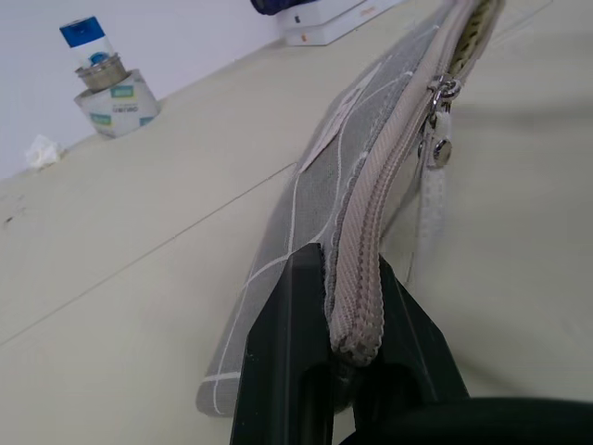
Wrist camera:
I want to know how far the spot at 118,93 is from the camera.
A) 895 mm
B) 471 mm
B
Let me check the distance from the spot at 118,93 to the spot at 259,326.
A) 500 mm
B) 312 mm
A
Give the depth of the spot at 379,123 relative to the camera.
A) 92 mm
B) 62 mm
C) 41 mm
A
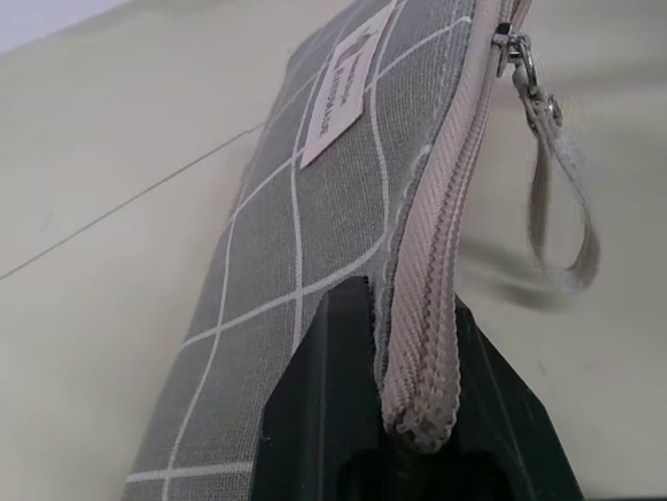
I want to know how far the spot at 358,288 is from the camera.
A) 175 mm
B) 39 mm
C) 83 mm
C
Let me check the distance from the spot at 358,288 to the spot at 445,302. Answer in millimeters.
19 mm
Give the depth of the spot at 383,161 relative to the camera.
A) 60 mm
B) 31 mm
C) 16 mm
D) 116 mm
D
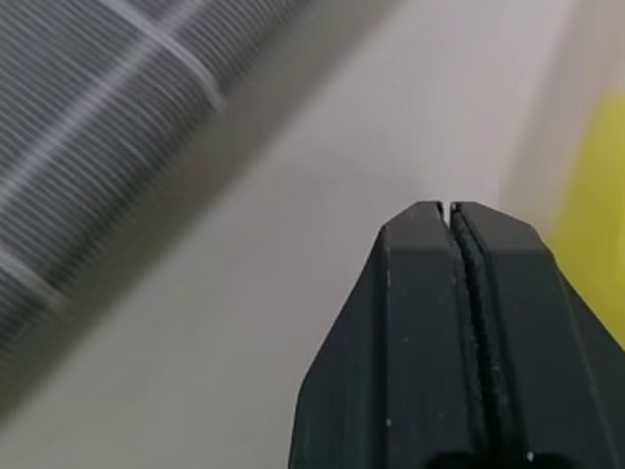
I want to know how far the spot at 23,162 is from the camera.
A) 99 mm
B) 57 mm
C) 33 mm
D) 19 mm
A
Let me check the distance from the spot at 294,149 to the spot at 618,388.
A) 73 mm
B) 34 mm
A
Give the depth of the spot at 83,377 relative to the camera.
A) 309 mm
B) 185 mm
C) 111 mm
C
